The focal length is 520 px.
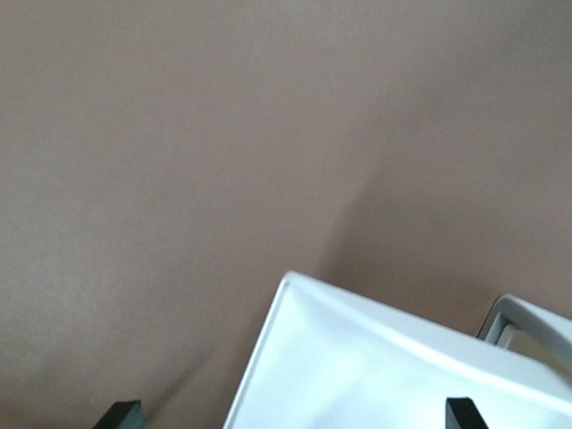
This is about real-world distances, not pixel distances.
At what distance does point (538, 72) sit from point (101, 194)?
284 mm

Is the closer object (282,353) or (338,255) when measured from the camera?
(282,353)

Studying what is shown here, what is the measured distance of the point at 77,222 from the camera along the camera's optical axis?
0.333m

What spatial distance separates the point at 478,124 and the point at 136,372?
0.908 ft

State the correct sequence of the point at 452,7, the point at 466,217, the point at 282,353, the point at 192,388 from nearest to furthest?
the point at 282,353 → the point at 452,7 → the point at 466,217 → the point at 192,388

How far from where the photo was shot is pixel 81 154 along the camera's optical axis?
0.326 metres

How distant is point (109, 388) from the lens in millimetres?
352

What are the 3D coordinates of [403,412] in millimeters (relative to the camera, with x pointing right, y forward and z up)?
(63, 269, -106)

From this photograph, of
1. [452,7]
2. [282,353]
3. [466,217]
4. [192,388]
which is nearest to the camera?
[282,353]

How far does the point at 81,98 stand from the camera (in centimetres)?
32.0

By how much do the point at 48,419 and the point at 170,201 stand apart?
172 millimetres

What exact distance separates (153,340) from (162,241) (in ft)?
0.223

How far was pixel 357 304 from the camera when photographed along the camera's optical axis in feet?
0.810

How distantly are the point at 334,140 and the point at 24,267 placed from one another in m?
0.212

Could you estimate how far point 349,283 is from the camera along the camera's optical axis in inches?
13.30

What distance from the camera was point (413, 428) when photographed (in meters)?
0.270

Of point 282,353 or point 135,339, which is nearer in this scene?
point 282,353

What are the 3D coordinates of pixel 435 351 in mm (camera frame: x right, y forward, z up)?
(63, 212, -58)

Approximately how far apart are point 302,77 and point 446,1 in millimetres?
99

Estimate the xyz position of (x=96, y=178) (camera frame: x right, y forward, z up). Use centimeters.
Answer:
(-11.6, 32.8, 2.2)

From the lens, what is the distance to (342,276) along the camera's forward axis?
337mm

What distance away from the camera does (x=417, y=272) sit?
336 millimetres

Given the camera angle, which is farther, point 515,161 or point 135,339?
point 135,339
